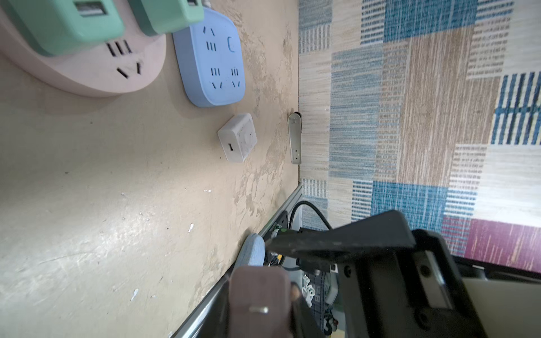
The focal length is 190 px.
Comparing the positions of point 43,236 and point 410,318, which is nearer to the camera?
point 410,318

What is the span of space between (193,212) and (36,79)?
0.582ft

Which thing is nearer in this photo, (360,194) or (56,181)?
(56,181)

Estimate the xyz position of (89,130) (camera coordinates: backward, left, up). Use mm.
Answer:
(-146, 131, 23)

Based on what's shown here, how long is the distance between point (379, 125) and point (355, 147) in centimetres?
9.3

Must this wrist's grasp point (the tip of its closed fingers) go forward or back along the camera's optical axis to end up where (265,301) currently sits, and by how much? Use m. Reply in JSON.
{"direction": "back", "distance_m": 0.019}

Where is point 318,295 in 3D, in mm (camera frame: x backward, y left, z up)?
(-438, -136, -287)

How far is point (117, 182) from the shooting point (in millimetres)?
165

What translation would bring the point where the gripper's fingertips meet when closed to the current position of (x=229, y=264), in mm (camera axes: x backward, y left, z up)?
(-232, 51, -112)

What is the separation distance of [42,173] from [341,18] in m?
0.75

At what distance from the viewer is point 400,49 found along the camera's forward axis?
0.54 metres

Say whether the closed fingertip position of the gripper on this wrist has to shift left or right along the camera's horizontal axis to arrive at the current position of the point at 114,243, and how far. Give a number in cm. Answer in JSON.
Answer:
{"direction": "left", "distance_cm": 12.6}

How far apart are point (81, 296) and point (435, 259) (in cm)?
24.7

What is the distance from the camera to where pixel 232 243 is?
33.2 centimetres

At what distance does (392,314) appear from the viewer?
11.4 centimetres

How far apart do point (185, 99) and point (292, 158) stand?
0.44m

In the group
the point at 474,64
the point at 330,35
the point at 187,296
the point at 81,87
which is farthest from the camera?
the point at 330,35

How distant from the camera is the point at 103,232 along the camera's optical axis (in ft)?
0.52

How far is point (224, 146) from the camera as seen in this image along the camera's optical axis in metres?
0.29

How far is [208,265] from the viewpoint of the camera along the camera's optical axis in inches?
10.94

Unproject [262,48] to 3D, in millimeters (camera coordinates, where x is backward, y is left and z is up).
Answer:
(-394, -5, 225)

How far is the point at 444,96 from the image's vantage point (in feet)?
1.69

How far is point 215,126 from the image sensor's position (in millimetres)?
276

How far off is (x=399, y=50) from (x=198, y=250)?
69.7 cm

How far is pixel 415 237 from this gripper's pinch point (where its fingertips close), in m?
0.10

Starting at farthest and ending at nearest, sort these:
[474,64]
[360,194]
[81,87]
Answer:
1. [360,194]
2. [474,64]
3. [81,87]

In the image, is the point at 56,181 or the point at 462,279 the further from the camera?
the point at 56,181
